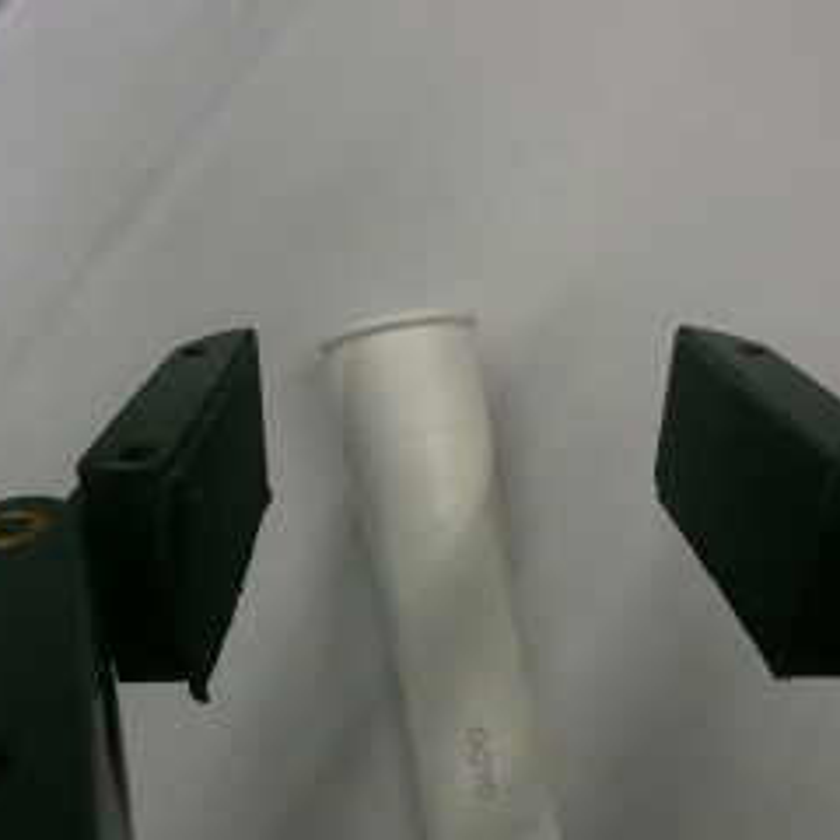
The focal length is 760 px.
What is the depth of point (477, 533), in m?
0.115
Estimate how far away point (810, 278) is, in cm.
14.3
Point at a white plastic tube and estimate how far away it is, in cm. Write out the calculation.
Pixel: (404, 376)
Opposite edges: (384, 591), (508, 571)
Size in pixels = sqrt((508 - 384)^2 + (591 - 571)^2) = 126 px
Actual size: about 1.9 cm
Distance = focal length * actual size / size in pixels = 760 * 1.9 / 126 = 11.5 cm
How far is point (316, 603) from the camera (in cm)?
13.1
